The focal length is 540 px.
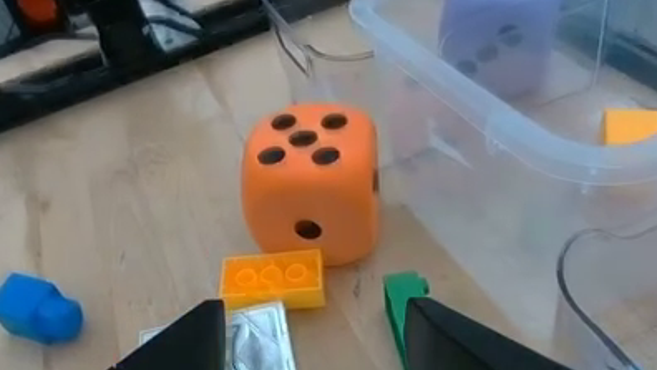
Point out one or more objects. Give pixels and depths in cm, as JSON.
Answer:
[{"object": "orange die", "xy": [307, 181], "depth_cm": 30.9}]

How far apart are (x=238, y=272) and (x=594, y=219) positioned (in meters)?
0.199

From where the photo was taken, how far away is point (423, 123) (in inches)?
11.92

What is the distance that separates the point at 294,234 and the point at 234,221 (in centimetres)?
8.3

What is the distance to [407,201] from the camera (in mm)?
394

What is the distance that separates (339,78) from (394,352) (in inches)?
7.35

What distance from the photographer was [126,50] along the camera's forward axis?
56.3 cm

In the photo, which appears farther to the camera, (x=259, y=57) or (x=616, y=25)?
(x=259, y=57)

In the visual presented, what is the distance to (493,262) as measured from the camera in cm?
34.6

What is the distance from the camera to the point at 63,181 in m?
0.465

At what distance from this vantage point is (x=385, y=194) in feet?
1.323

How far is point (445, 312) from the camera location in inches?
3.86

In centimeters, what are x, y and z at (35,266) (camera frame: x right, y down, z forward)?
(-22.9, 6.3, 39.0)

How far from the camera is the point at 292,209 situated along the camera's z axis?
0.321 meters

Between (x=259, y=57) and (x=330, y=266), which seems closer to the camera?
(x=330, y=266)

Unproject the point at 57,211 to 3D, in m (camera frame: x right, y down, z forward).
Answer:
(-0.233, 0.022, 0.435)

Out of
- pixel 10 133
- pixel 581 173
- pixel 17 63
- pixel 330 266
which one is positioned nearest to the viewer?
pixel 581 173

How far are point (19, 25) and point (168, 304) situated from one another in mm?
2585
